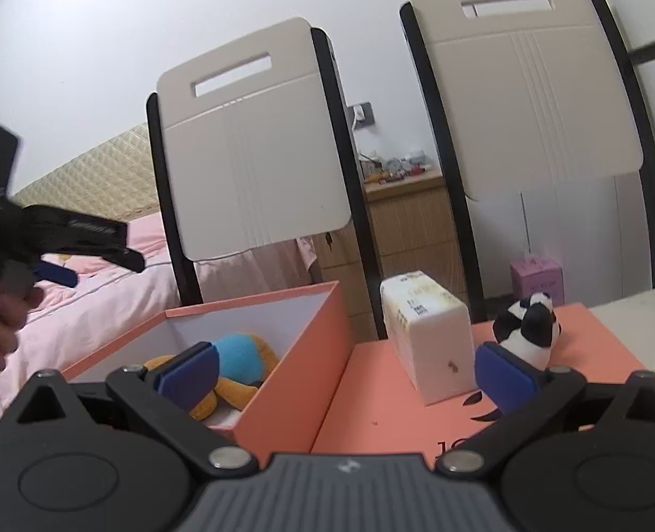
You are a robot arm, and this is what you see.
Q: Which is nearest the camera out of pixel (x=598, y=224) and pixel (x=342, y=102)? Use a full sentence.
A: Looking at pixel (x=598, y=224) and pixel (x=342, y=102), what sits nearer the lens is pixel (x=342, y=102).
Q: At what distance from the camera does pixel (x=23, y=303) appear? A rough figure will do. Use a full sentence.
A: Pixel (x=23, y=303) sits 0.23 metres from the camera.
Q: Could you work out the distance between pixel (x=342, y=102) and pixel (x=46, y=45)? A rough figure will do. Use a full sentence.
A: Pixel (x=342, y=102) and pixel (x=46, y=45) sit about 2.10 metres from each other.
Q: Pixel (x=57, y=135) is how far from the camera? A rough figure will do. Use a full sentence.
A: Relative to the camera, pixel (x=57, y=135) sits at a depth of 1.59 metres.
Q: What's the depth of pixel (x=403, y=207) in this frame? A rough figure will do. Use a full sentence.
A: The camera's distance to pixel (x=403, y=207) comes out to 0.98 metres.
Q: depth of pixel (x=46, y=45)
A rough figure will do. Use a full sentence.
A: Pixel (x=46, y=45) sits 1.51 metres from the camera.
